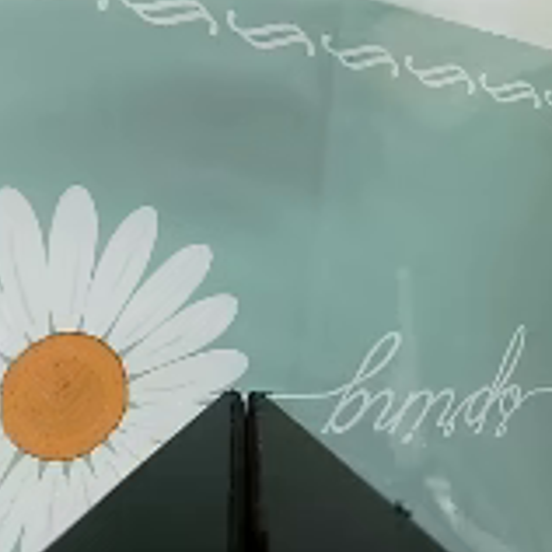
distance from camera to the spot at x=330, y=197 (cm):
28.1
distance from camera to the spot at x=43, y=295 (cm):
23.3
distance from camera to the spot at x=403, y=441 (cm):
31.2
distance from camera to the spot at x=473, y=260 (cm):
31.9
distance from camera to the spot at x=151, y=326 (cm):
25.2
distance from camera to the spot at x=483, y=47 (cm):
30.9
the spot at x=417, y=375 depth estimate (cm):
31.1
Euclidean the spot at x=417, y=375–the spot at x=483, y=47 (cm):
12.2
